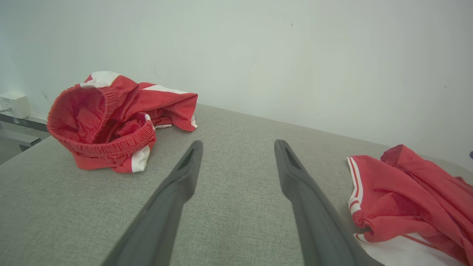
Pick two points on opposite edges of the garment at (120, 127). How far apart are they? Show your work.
True span ≈ 12.1 cm
Edges: (110, 167), (133, 81)
Span in pixels = √((133 - 110)² + (167 - 81)²) = 89 px
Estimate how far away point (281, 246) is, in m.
0.189
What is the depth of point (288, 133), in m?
0.403
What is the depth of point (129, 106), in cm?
25.6
